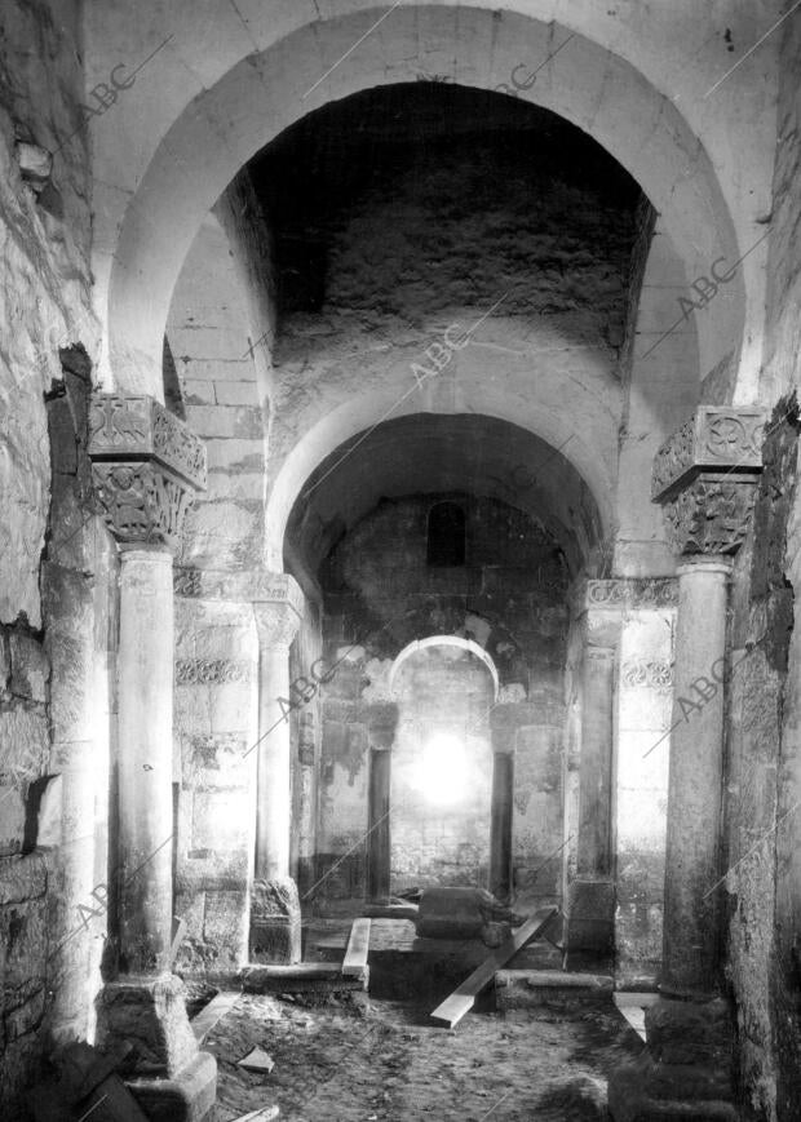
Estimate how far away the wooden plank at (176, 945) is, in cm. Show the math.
Edges: (179, 916), (171, 968)
Real span ~ 37.1 cm
Span in pixels = sqrt((179 - 171)**2 + (968 - 916)**2) = 53 px
Focal length ~ 960 px
Depth = focal length * real span / span in pixels = 960 * 37.1 / 53 = 672.0 cm
